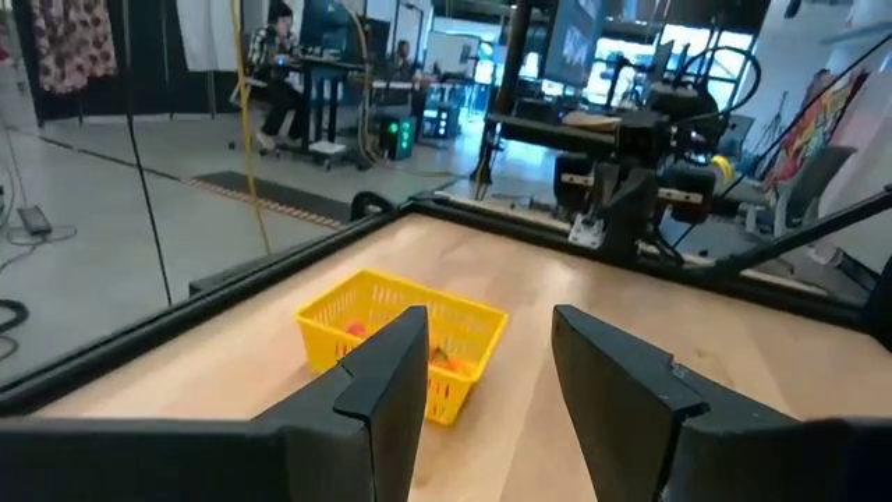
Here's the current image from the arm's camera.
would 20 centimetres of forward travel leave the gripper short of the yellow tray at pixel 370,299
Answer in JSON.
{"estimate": true}

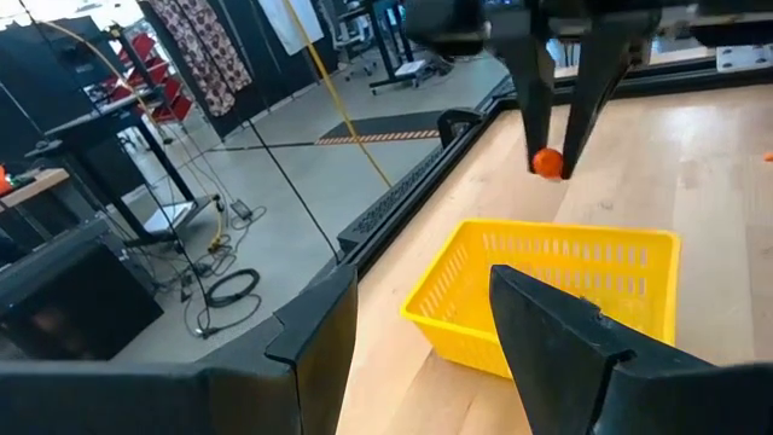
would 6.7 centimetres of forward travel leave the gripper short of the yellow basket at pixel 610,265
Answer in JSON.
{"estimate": true}

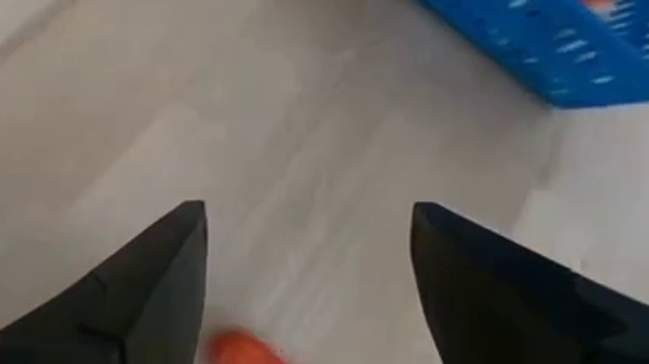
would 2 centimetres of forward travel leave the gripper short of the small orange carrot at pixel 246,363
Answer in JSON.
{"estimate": true}

